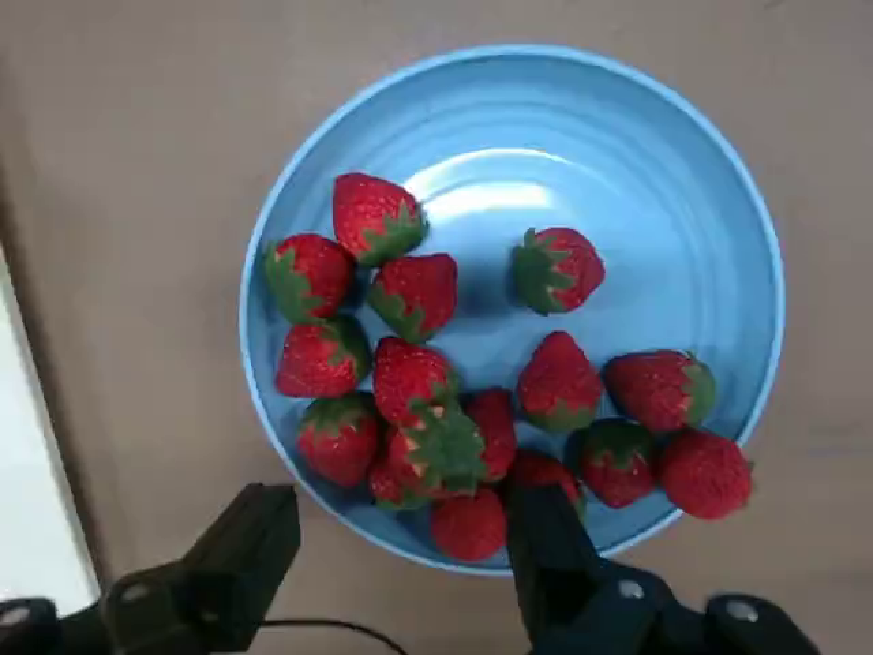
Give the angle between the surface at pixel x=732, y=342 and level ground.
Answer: About 48 degrees
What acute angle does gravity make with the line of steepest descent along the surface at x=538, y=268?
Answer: About 39 degrees
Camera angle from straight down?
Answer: About 13 degrees
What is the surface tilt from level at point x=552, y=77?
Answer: About 60 degrees
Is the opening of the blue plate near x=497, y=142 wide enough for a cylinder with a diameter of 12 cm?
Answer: Yes
